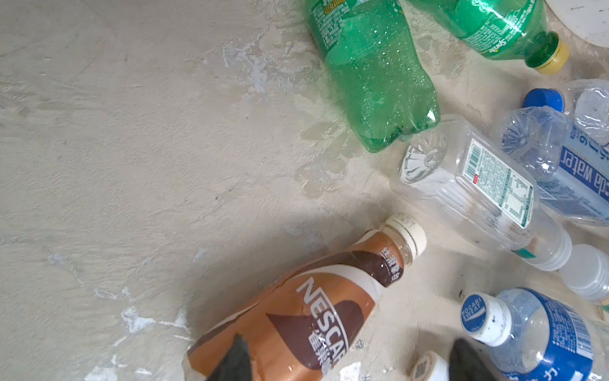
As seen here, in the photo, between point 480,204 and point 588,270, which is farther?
point 588,270

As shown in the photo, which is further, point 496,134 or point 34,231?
point 496,134

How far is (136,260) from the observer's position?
24.5 centimetres

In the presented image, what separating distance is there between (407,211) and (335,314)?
0.105m

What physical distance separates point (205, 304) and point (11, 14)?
191 millimetres

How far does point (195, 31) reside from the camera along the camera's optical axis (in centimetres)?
24.9

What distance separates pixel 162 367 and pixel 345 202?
14.7 centimetres

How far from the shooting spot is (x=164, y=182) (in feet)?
0.812

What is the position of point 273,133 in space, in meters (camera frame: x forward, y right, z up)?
(0.264, -0.021, 0.038)

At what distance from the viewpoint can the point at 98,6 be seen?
234mm

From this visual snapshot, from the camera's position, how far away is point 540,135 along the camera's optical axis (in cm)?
26.9

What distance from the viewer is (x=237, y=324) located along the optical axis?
228 mm

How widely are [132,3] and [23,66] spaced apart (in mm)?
67

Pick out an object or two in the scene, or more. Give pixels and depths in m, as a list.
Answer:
- brown bottle (297, 328): 0.217 m

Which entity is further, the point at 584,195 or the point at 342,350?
the point at 584,195

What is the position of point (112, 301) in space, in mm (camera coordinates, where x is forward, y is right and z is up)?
(243, -109, -58)

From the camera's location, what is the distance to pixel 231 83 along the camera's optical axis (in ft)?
0.839

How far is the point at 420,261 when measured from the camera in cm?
29.9
